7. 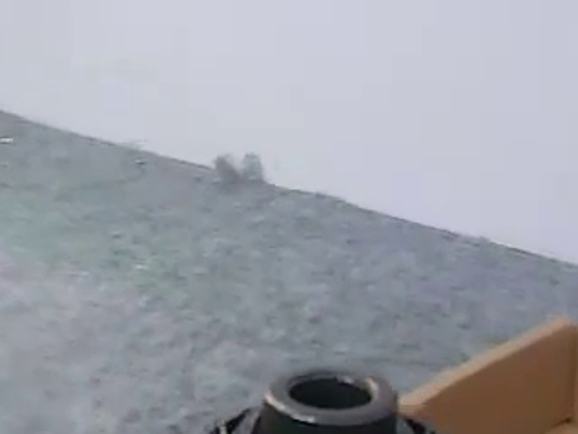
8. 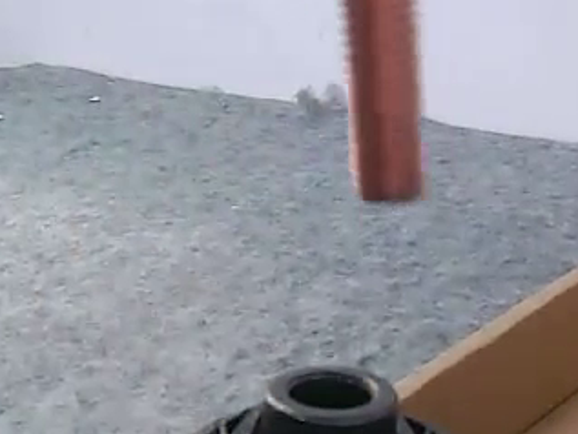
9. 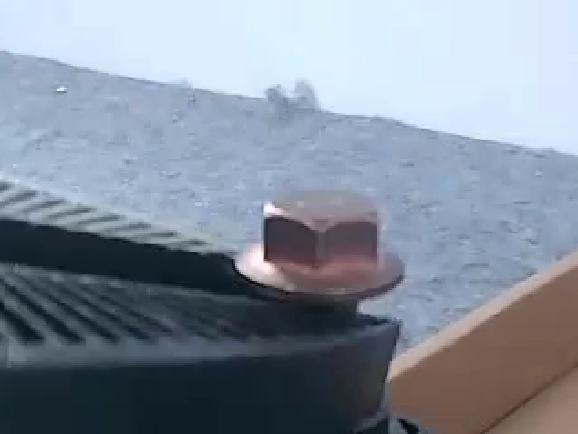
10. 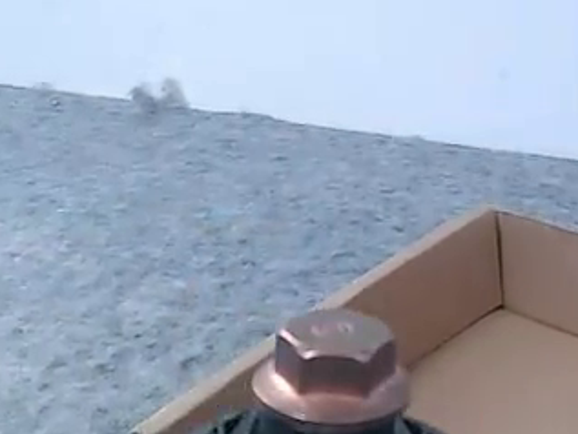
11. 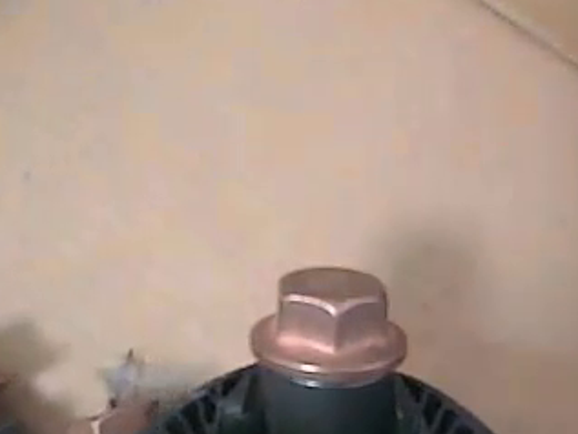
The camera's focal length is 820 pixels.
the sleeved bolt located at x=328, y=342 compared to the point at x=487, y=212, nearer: the sleeved bolt located at x=328, y=342
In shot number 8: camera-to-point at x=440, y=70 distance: 47.9 cm
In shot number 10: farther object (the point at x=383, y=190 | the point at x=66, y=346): the point at x=383, y=190
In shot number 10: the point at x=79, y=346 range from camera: 30.6 cm
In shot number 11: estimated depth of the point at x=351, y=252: 18.5 cm
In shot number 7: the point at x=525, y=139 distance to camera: 43.2 cm
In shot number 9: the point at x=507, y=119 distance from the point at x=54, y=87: 35.4 cm
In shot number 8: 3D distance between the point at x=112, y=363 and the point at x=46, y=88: 37.6 cm
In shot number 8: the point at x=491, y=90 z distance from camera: 46.0 cm
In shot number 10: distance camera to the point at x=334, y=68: 46.6 cm
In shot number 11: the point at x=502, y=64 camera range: 19.5 cm
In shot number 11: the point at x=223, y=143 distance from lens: 18.9 cm
